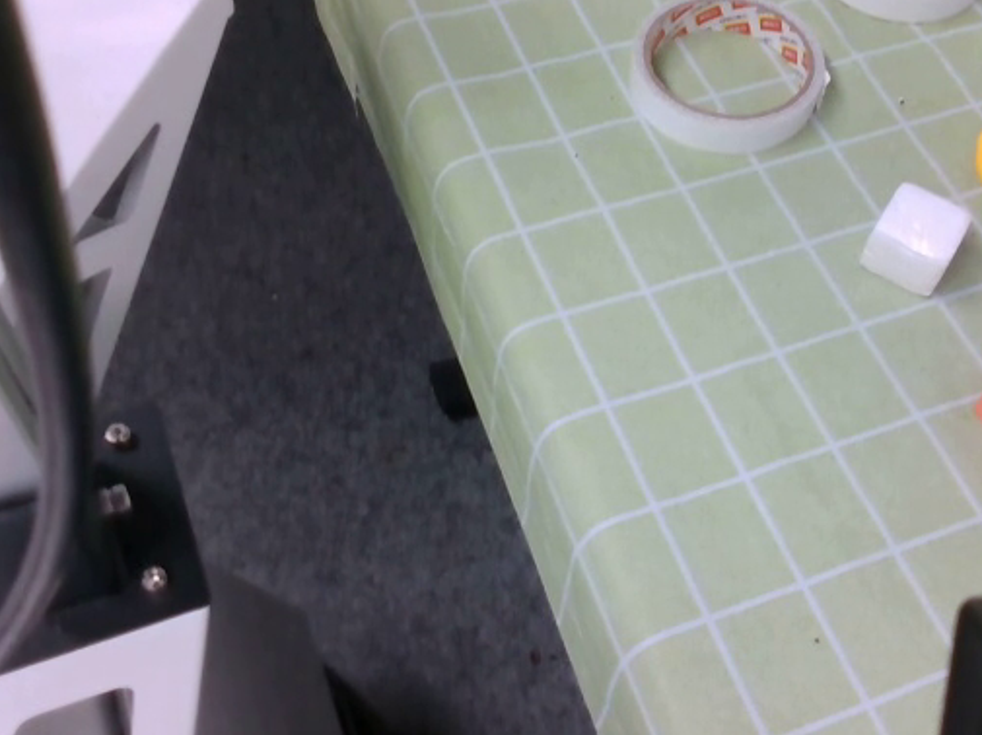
**I'm about to grab the white cube. How wide is it?
[A] 33 millimeters
[B] 21 millimeters**
[A] 33 millimeters

**please estimate depth for the white cube
[A] 509 millimeters
[B] 2388 millimeters
[C] 1103 millimeters
[D] 235 millimeters**
[A] 509 millimeters

